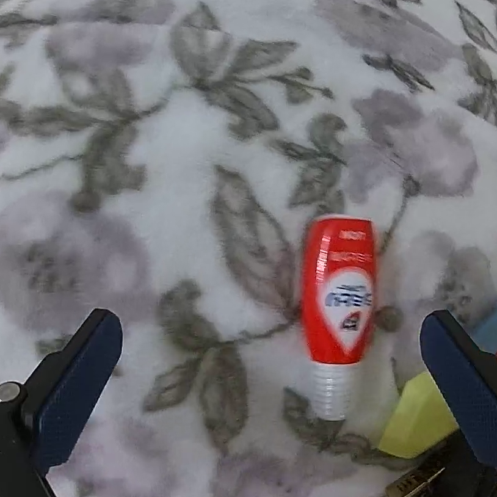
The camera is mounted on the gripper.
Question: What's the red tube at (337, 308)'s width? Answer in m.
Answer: 0.025 metres

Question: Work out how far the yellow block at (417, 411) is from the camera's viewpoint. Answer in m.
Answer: 0.126 metres

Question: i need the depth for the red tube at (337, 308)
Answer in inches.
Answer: 4.8 inches

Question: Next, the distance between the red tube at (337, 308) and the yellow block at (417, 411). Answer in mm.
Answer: 60 millimetres

